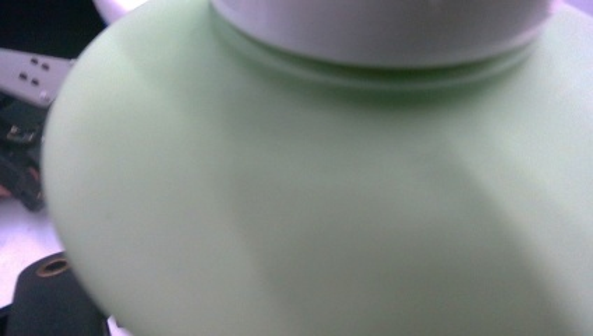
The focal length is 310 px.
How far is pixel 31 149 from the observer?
245 millimetres

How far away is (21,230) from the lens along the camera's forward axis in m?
0.281

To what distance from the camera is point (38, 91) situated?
0.227 m

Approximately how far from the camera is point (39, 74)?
233 mm

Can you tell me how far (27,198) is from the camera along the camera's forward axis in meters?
0.243

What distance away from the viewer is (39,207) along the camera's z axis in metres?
0.250

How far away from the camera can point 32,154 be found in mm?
245

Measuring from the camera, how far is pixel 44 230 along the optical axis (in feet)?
0.924

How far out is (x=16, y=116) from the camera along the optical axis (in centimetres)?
23.4
